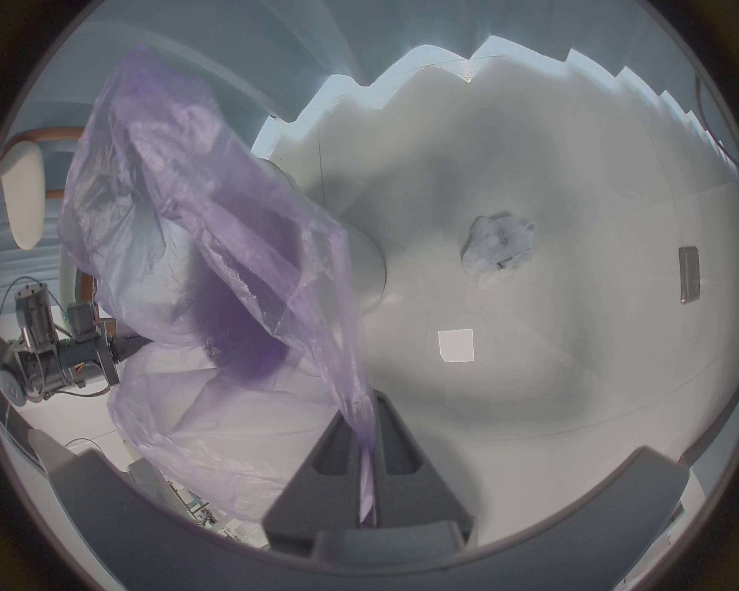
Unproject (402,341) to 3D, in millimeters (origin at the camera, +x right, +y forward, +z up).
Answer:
(62, 354, -81)

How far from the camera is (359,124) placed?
35.8 cm

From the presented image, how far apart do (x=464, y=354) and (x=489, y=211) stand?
0.243 metres

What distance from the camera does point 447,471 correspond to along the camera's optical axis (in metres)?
0.330

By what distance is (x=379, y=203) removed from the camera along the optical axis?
355 mm

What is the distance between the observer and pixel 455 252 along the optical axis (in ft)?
1.019

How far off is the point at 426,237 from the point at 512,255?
0.485 ft

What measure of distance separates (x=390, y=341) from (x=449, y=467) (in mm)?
315

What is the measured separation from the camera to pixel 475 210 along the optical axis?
11.45 inches

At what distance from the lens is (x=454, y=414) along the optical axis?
32.2cm

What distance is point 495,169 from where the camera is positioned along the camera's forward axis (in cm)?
27.0

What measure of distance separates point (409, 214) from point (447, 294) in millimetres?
153

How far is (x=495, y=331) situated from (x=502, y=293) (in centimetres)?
6.3

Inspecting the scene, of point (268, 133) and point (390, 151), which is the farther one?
point (268, 133)

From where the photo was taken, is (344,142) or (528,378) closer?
(528,378)

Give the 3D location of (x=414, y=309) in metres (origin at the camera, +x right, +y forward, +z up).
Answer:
(0.080, 0.343, -0.024)

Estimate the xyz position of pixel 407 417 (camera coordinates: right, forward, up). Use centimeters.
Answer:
(7.7, 35.8, -24.1)

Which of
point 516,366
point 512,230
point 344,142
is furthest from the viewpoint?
point 344,142

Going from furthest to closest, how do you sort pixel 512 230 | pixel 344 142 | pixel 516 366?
1. pixel 344 142
2. pixel 516 366
3. pixel 512 230

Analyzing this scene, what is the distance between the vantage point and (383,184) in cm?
34.8

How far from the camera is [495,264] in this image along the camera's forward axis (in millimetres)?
233

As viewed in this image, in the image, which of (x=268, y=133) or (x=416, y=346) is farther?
(x=268, y=133)

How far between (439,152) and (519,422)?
1.682 ft
